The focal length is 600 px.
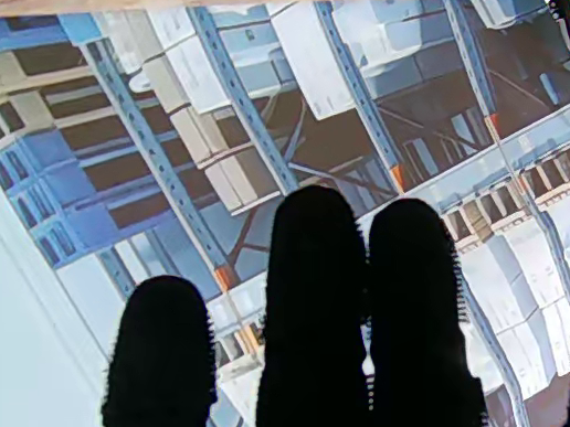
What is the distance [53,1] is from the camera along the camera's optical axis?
1.499ft

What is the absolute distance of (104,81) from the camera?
0.502 metres

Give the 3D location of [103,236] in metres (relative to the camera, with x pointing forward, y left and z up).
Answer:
(0.468, 0.123, -0.018)

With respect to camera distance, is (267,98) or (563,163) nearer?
(267,98)

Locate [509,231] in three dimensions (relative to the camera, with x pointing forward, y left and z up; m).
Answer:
(0.747, -0.292, -0.021)

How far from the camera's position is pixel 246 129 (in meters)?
0.562

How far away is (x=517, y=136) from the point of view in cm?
81.5

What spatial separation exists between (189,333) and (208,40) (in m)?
0.482

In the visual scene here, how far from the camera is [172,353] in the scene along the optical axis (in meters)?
0.115

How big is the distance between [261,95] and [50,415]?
31.4cm

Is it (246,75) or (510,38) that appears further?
(510,38)

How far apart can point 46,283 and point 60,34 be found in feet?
0.599

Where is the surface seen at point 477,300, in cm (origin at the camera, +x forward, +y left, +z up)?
(67.5, -22.5, -10.2)

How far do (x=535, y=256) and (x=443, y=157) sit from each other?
203 millimetres

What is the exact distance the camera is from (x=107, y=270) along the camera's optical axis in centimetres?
46.2

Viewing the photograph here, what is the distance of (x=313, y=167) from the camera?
1.941 ft

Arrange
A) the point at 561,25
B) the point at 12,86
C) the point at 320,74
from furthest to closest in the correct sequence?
the point at 561,25, the point at 320,74, the point at 12,86

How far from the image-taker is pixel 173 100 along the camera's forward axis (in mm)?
529

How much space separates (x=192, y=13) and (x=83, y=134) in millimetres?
152

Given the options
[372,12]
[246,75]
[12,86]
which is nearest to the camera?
[12,86]

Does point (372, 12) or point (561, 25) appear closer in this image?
point (372, 12)

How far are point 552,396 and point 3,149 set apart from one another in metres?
0.648

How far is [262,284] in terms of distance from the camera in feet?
1.711
